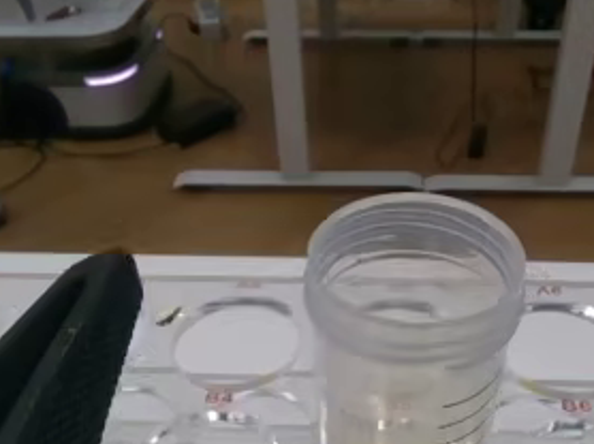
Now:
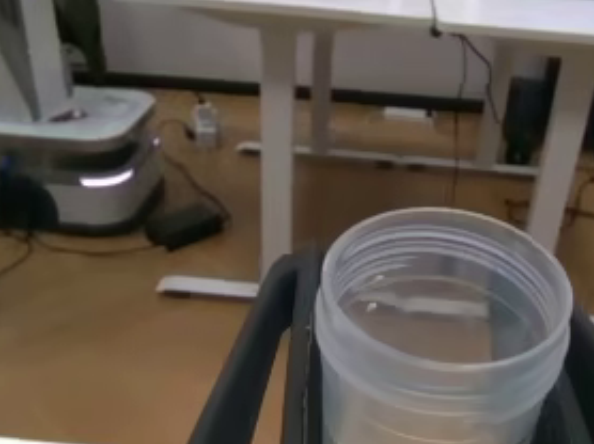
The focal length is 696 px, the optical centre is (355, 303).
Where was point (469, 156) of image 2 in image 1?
[488, 26]
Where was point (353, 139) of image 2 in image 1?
[364, 19]
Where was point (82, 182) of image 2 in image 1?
[86, 82]
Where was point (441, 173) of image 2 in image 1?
[459, 46]
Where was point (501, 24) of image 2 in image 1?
out of view
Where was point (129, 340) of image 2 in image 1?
[151, 238]
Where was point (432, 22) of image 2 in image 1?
out of view
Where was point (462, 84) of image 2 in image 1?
out of view
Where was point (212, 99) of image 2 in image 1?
out of view
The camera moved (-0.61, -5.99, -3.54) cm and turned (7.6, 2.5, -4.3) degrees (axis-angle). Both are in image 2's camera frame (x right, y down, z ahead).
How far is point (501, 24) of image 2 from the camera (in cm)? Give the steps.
Same point in image 1: out of view, so can't triangulate
Depth ≈ 123.4 cm
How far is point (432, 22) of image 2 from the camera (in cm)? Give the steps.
Same point in image 1: out of view, so can't triangulate
Depth ≈ 124.3 cm
